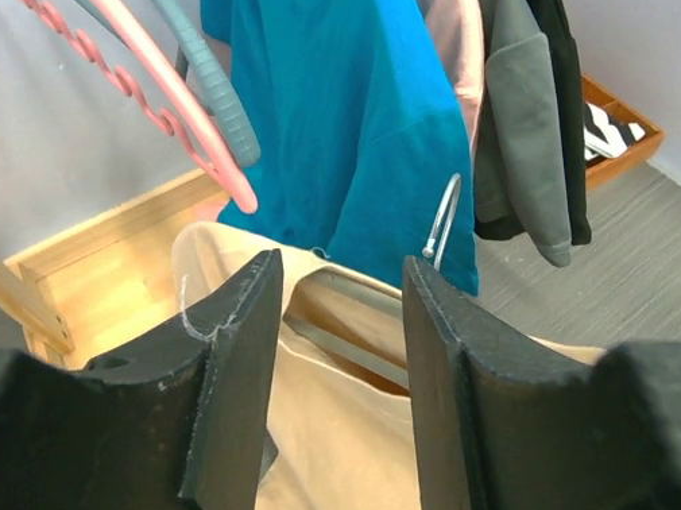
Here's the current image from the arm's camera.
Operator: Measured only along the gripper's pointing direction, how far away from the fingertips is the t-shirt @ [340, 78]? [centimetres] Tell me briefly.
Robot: It's 21.8 centimeters.
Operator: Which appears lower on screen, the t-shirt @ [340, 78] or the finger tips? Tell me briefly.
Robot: The finger tips are lower in the shot.
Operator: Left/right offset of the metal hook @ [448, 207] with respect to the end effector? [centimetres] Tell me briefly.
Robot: Probably 6.7 centimeters to the right.
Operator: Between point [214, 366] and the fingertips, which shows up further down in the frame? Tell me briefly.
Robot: In the frame, point [214, 366] appears further down.
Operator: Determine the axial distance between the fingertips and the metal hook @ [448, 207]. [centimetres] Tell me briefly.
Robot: 13.7 centimeters forward.
